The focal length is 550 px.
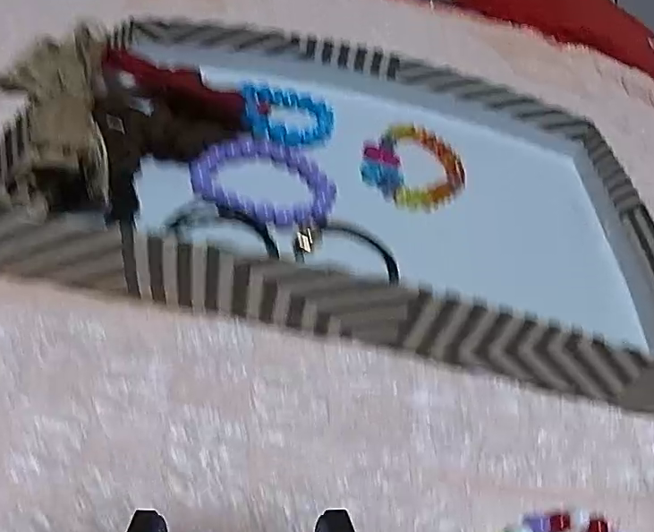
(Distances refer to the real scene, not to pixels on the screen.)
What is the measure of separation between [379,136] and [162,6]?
29.4 cm

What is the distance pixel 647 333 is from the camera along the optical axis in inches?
10.10

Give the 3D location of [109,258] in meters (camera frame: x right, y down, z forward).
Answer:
(-0.077, -0.005, 0.187)

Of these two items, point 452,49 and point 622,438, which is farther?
point 452,49

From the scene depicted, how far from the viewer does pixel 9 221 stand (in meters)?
0.177

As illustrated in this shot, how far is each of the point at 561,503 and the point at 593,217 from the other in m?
0.211

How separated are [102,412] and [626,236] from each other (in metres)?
0.294

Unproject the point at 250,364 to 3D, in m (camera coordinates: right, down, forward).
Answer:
(-0.028, 0.035, 0.194)

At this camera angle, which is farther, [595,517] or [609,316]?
[609,316]

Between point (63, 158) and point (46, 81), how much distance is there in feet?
0.234

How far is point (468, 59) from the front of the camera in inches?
19.94

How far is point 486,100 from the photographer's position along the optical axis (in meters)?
0.363

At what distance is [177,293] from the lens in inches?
7.78

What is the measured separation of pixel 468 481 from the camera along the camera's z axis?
178 millimetres

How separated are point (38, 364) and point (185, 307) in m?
0.060

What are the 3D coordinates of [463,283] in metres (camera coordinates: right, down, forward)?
(0.063, 0.006, 0.250)

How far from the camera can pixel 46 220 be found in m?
0.176

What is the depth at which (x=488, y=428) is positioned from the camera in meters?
0.196

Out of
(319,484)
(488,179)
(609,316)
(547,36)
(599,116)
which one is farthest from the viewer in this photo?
(547,36)

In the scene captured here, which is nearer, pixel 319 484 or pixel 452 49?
pixel 319 484

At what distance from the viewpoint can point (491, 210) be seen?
0.989ft

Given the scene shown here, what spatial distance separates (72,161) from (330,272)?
112mm

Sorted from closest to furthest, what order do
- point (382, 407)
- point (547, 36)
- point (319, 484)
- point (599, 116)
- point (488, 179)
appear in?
point (319, 484), point (382, 407), point (488, 179), point (599, 116), point (547, 36)
